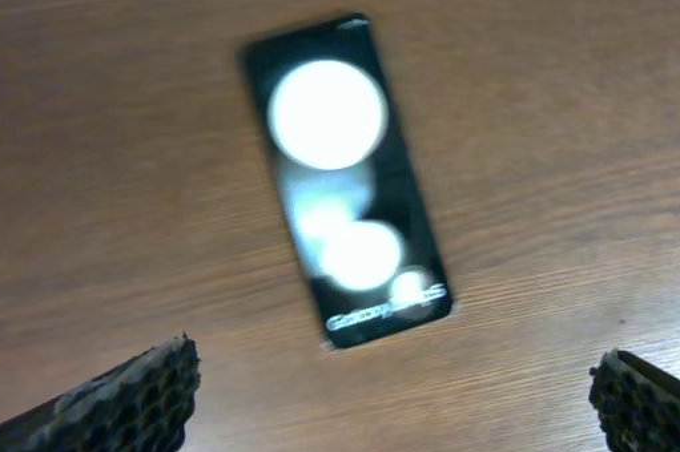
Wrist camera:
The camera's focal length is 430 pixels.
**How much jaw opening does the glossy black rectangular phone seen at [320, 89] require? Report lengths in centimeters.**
Edge to edge, the glossy black rectangular phone seen at [320, 89] spans 6.9cm.

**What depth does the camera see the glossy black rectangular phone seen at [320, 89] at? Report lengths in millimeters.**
In camera coordinates, the glossy black rectangular phone seen at [320, 89] has a depth of 225mm.

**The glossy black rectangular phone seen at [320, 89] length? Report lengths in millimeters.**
The actual length of the glossy black rectangular phone seen at [320, 89] is close to 166mm.

